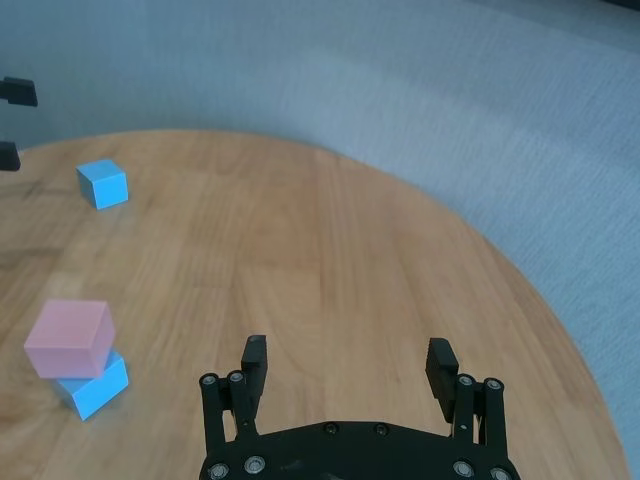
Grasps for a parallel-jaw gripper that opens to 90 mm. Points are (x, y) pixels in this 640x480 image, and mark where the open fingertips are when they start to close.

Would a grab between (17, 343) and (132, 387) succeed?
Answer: Yes

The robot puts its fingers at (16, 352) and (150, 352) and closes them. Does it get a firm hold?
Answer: Yes

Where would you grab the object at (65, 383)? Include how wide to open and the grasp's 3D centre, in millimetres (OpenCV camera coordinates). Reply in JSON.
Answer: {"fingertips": [[14, 389], [140, 341]], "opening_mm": 63, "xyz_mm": [-132, 68, 218]}

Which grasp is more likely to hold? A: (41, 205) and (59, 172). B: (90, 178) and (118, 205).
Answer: B

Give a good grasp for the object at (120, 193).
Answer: [[66, 208], [136, 177]]

